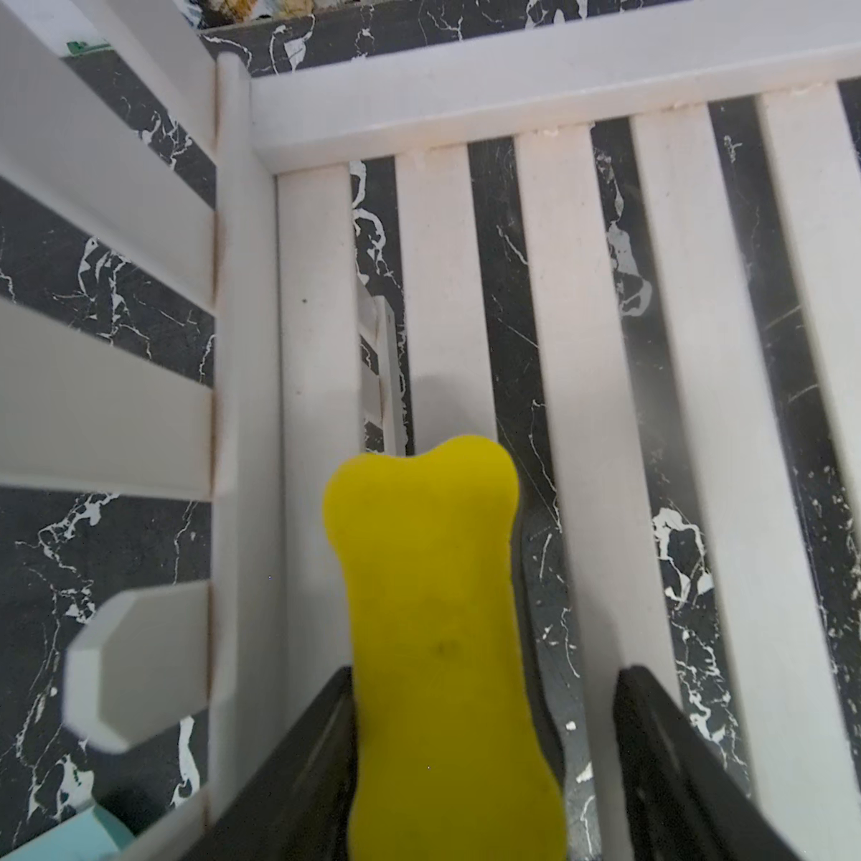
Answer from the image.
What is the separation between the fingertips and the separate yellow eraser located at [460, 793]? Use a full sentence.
The separate yellow eraser located at [460, 793] lies roughly 2 centimetres from the fingertips.
